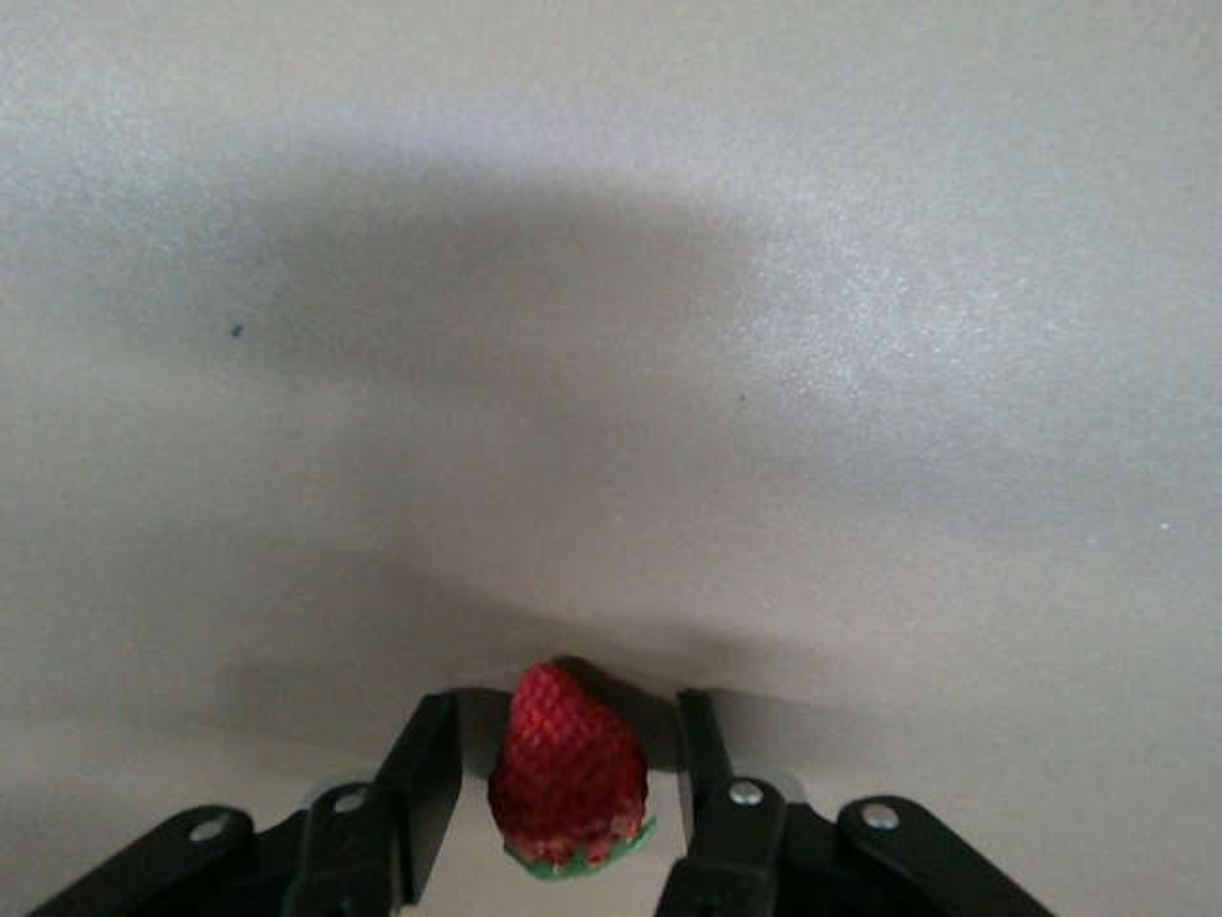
(1) will need to grip the small red strawberry at (x=566, y=788), how wide is it
[inches] Format: JSON
Solution: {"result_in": 1.2}
